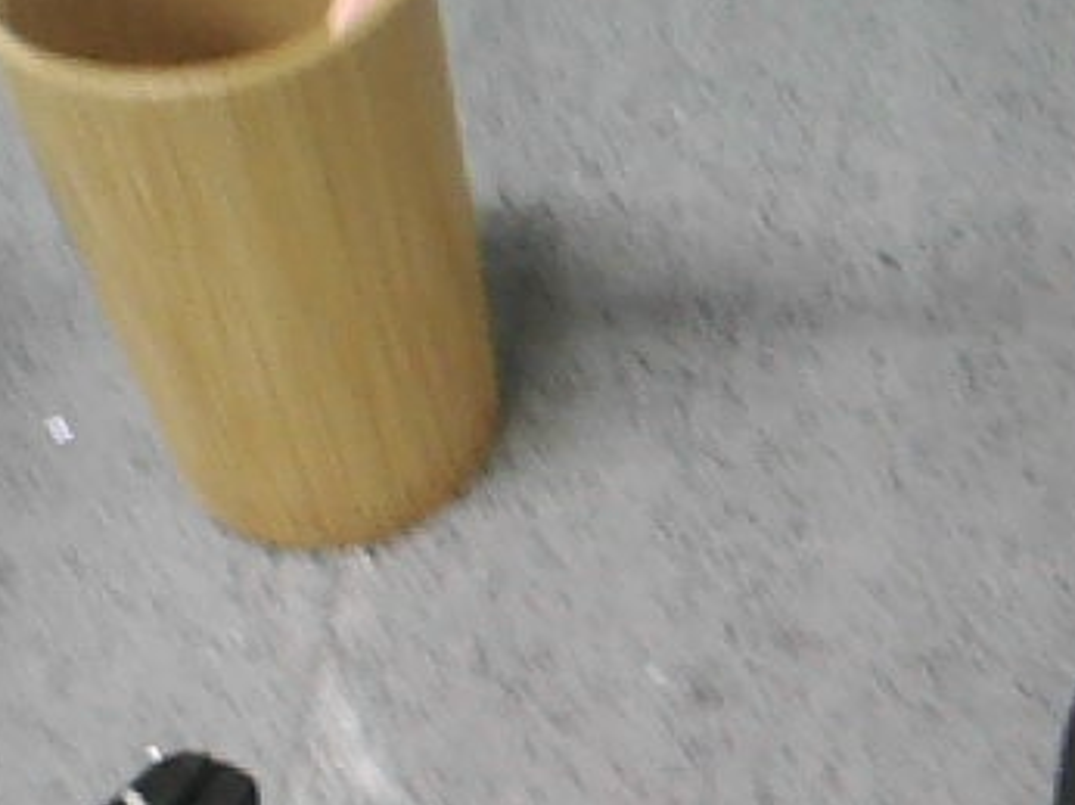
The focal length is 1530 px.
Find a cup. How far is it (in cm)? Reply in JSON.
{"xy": [256, 172], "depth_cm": 26.2}
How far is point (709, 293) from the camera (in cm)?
39.5
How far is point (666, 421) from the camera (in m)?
0.369
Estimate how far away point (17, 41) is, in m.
0.257
